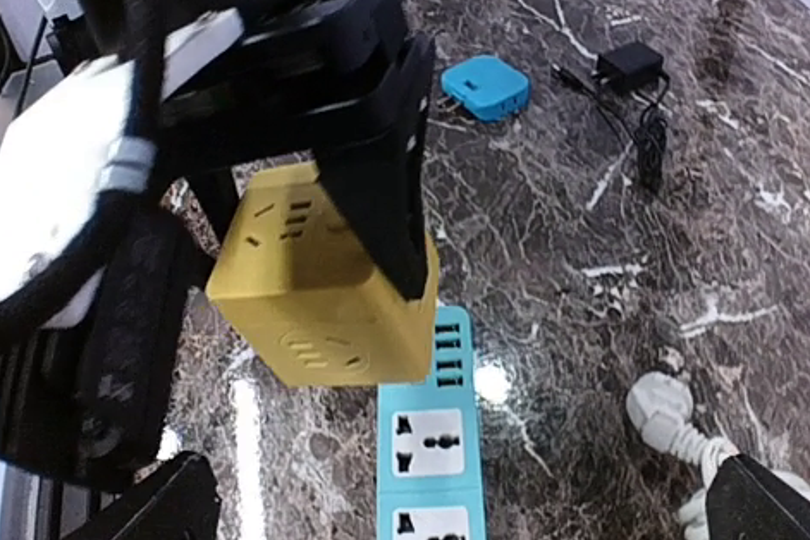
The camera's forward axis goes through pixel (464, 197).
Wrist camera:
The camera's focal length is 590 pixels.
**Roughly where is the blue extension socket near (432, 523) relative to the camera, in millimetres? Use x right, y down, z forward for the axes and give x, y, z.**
(-14, 144, 235)

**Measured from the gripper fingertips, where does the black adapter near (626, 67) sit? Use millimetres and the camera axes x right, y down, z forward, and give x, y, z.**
(137, -161, 380)

